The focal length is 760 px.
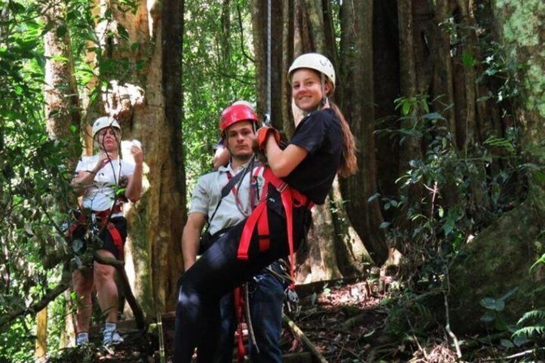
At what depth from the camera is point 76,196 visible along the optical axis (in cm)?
469

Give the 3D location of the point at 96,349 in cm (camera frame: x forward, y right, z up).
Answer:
(516, -119, -113)

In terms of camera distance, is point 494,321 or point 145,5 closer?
point 494,321

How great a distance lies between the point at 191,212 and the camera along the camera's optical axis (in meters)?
4.05

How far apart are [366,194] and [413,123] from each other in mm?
1680

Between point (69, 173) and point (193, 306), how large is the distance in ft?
4.65

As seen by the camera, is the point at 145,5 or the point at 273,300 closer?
the point at 273,300

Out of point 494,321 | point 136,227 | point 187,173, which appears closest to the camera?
point 494,321

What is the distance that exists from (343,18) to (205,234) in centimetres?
555

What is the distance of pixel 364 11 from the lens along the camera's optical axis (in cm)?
888

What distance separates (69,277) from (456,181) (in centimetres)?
295

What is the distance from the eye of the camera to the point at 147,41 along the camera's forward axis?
717 cm

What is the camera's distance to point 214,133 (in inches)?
556

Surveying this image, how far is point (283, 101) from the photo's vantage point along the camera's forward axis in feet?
27.8

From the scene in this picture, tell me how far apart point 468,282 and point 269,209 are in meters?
1.98

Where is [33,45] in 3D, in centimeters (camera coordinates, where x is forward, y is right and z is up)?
(405, -127, 72)

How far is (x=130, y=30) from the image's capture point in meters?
7.04

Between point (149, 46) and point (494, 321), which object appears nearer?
point (494, 321)

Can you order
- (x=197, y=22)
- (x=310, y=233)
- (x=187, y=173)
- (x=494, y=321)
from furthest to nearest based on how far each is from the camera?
(x=187, y=173) → (x=197, y=22) → (x=310, y=233) → (x=494, y=321)

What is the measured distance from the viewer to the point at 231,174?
13.3ft

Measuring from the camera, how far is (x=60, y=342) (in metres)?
7.85

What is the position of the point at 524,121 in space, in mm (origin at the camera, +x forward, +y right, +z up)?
(4312, 1425, 338)

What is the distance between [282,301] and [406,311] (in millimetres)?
1498
